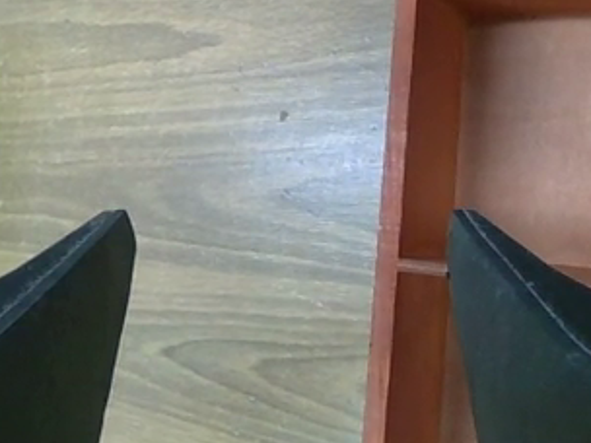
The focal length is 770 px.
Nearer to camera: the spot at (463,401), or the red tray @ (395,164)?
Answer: I'd say the red tray @ (395,164).
